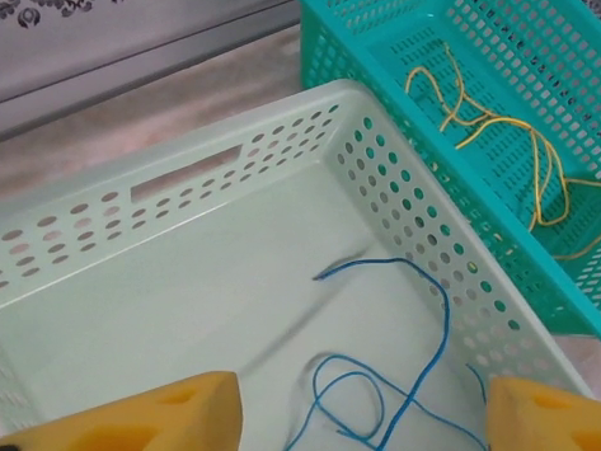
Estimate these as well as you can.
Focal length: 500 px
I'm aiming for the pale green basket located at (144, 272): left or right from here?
Left

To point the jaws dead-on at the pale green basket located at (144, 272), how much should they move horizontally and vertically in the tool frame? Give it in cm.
13.4 cm left, 9.2 cm down

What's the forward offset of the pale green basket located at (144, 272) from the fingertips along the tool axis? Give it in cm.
About 18.7 cm

